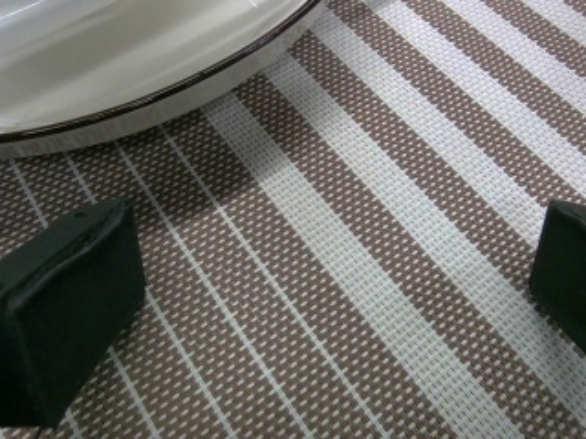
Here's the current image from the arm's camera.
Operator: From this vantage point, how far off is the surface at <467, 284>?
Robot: 9.4 centimeters
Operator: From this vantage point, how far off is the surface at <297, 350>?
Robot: 8.9 centimeters
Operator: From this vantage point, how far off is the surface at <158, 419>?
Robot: 8.4 centimeters
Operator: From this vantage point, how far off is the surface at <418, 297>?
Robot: 9.3 centimeters
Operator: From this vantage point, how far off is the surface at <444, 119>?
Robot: 11.3 centimeters
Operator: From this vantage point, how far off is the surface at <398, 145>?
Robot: 11.0 centimeters
